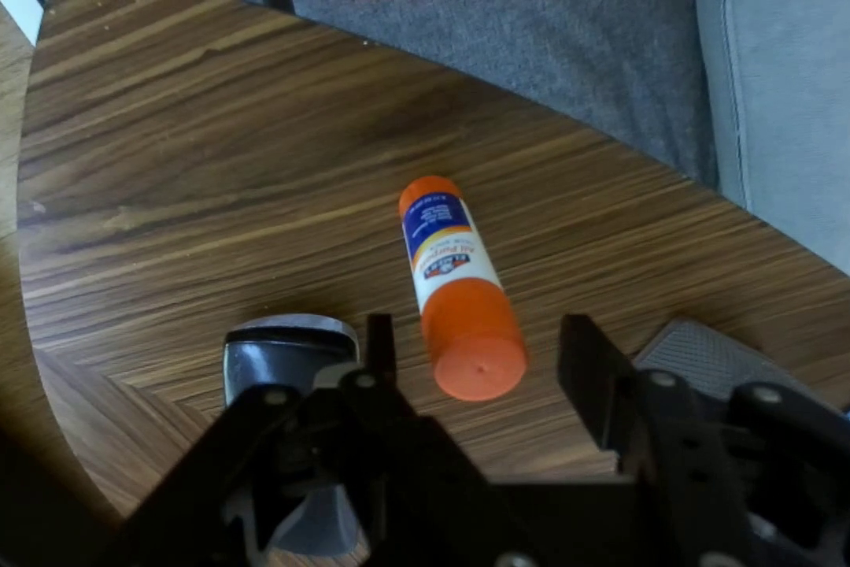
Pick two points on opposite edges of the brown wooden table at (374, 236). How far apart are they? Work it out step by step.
Physical size ≈ 31.2 cm
Edge pixels: (20, 263), (739, 209)
Apparent size = √((739 - 20)² + (263 - 209)²) = 721 px
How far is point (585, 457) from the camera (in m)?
0.341
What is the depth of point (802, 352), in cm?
30.6
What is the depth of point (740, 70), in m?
0.601
